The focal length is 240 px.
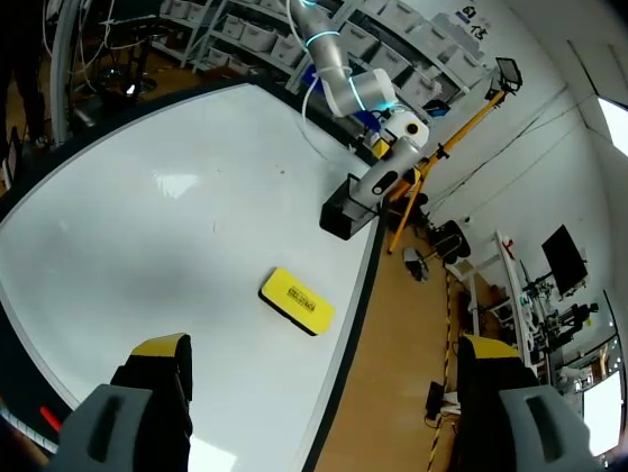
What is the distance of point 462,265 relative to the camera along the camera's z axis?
2.60 metres

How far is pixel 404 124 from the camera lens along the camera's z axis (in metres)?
0.40

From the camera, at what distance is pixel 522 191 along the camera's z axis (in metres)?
1.97

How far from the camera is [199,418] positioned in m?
0.19

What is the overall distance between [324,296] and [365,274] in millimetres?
120

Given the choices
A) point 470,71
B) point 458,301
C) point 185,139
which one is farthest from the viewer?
point 458,301

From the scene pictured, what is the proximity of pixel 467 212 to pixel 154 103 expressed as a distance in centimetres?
304.5

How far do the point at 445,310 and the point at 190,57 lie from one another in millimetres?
3818

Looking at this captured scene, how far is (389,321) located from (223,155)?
4.915 feet

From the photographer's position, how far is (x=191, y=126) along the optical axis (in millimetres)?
430

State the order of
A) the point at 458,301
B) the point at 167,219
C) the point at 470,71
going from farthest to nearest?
the point at 458,301, the point at 470,71, the point at 167,219

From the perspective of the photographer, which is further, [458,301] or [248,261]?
[458,301]

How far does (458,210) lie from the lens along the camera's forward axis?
8.128 feet

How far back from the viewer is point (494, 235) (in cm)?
192.3

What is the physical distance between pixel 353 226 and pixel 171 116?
478mm

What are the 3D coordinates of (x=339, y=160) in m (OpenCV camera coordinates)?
(0.075, -0.223, 0.670)

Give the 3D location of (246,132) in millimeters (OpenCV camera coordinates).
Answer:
(-164, -249, 514)

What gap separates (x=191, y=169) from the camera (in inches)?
14.81

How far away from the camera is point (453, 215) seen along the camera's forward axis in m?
2.54

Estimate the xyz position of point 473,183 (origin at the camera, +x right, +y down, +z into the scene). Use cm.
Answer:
(181.1, -60.3, 221.0)

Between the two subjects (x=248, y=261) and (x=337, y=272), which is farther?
(x=337, y=272)

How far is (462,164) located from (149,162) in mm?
2714
